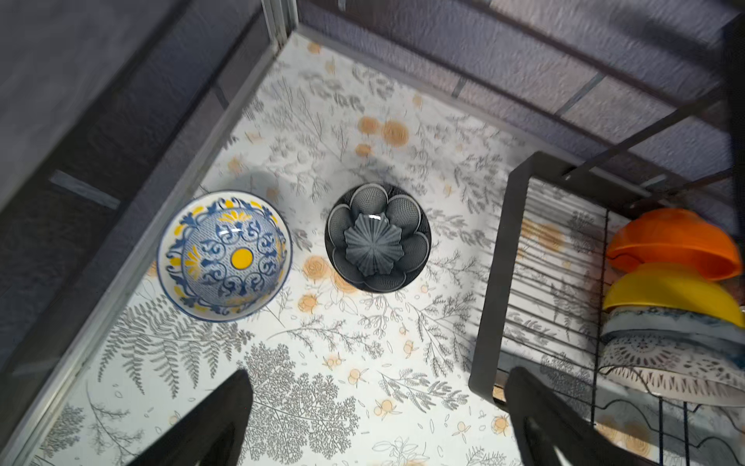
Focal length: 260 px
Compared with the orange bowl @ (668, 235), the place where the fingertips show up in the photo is lower.
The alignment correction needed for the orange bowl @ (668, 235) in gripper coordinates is 32.9 centimetres to the right and 4.9 centimetres down.
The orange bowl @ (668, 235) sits 29.4 centimetres from the camera.
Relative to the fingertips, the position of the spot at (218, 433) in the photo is lower.
